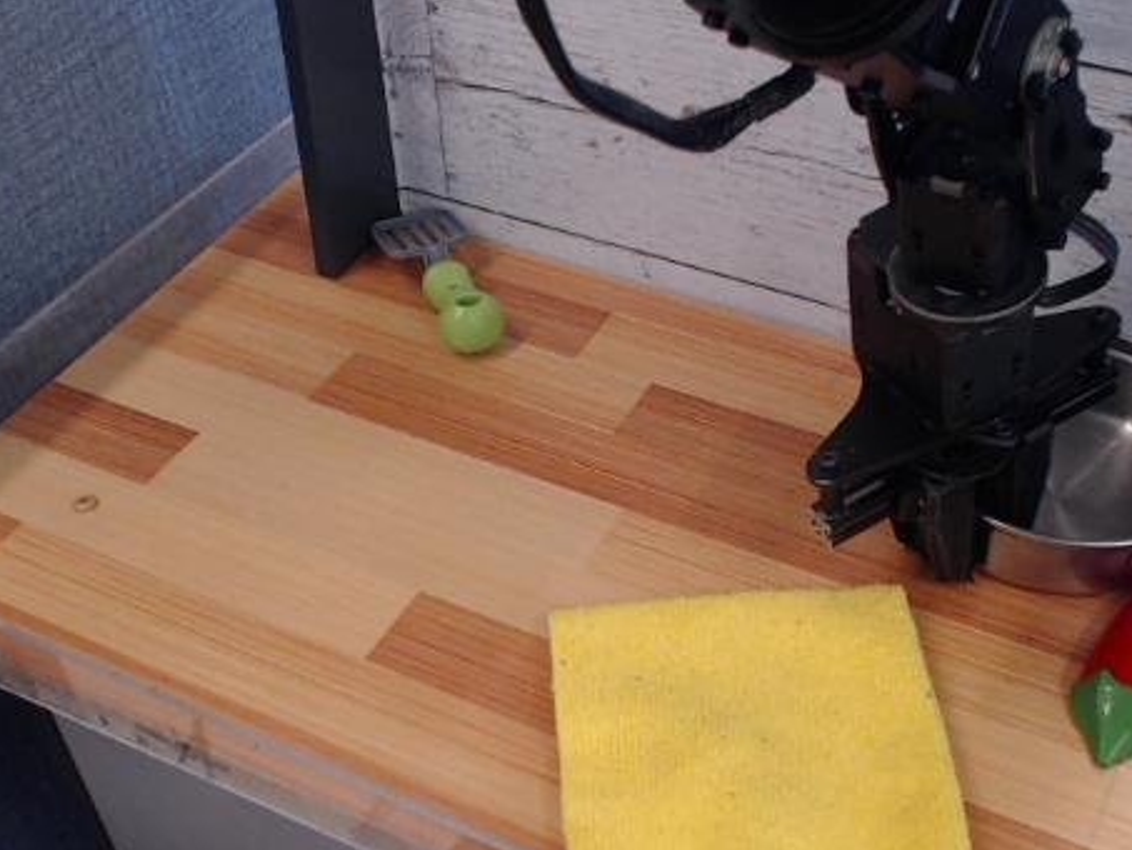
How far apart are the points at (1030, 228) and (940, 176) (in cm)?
2.7
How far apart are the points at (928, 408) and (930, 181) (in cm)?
7.7
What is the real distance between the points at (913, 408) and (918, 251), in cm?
5.6
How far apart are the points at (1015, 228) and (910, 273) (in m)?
0.030
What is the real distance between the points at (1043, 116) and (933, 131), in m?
0.043
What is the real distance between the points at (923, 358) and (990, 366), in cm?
1.8
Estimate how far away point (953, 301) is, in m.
0.383
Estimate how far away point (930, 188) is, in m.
0.364
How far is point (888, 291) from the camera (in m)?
0.406
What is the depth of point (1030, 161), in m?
0.342
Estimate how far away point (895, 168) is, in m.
0.368
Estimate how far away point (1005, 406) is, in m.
0.418
